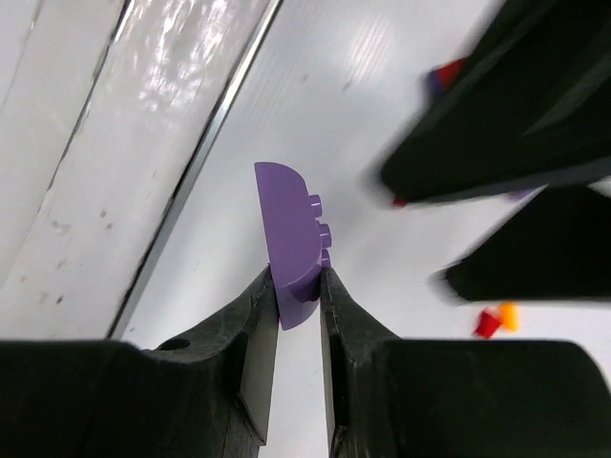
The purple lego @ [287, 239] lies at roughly 135 mm from the camera.
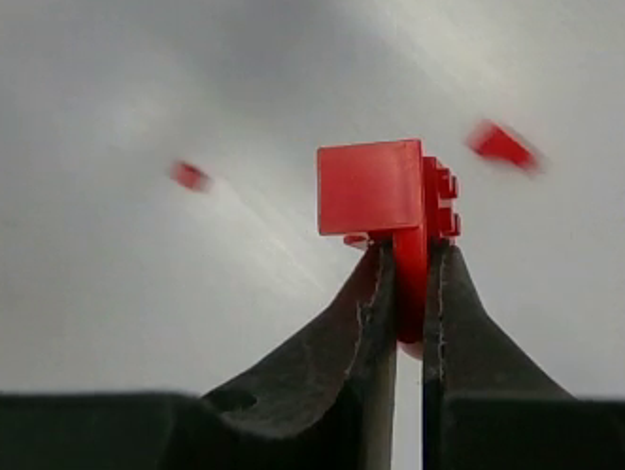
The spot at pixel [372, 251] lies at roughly 137 mm from the camera.
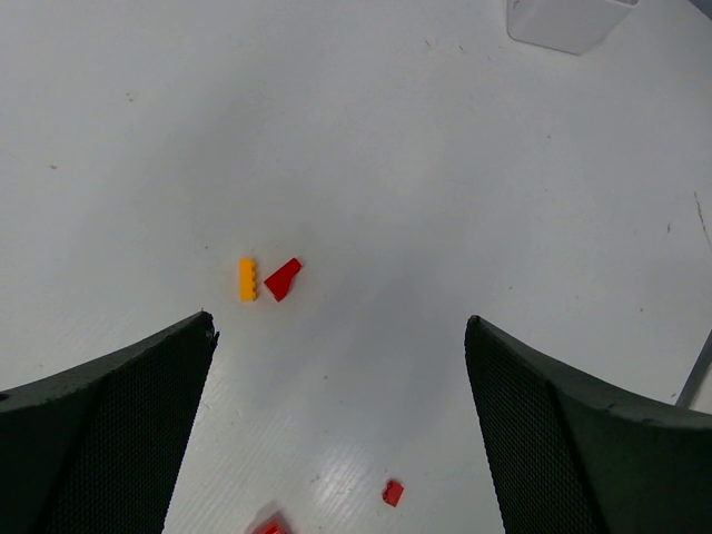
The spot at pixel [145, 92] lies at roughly 361 mm from the camera.
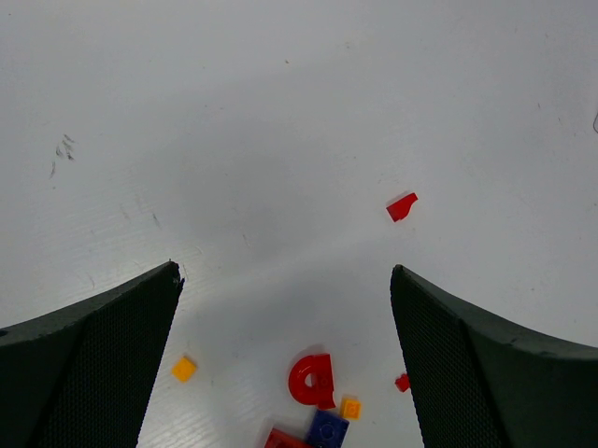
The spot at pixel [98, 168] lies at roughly 342 mm from the camera.
